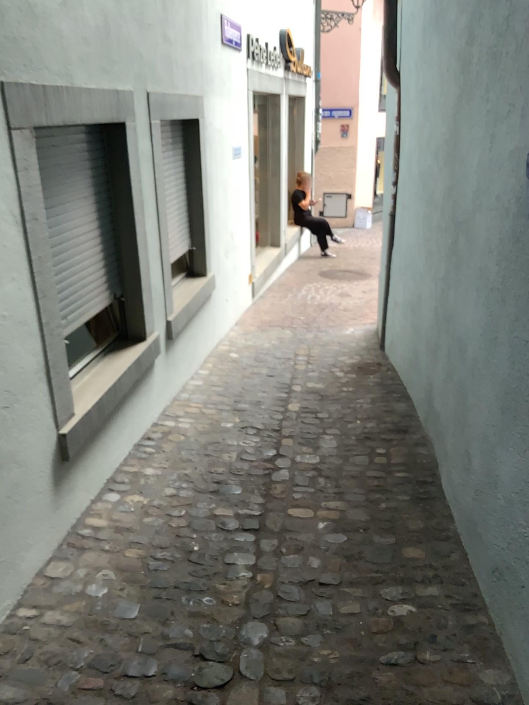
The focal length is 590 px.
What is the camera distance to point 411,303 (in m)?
3.98

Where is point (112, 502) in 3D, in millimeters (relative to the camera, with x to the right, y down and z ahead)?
(-709, 699, 2773)

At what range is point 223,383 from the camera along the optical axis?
4252 millimetres

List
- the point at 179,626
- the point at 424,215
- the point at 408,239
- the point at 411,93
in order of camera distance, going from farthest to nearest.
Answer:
the point at 408,239, the point at 411,93, the point at 424,215, the point at 179,626

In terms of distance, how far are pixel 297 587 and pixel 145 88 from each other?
2592 mm

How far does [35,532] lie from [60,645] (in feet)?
1.48

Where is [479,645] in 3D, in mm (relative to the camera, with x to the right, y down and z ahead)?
(709, 966, 1964)

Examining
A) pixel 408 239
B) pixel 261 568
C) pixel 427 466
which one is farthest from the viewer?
pixel 408 239

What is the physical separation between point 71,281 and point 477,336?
5.80 feet

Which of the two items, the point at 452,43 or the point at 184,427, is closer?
the point at 452,43

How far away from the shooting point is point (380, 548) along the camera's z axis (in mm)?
2456

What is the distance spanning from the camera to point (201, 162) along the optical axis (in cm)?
442

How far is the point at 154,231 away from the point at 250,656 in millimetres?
2281

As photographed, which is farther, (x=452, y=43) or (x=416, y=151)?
(x=416, y=151)

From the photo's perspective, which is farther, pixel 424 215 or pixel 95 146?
pixel 424 215

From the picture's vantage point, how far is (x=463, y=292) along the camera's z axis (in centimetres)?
266

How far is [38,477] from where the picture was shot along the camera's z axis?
2.27 m

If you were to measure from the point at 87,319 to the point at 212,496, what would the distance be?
1.20 metres

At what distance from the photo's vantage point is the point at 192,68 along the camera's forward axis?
4080mm

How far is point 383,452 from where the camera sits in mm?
3252

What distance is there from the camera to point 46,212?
2.41m

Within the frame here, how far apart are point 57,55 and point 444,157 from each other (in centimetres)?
185

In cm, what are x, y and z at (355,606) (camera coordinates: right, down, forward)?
(33, 92, 215)
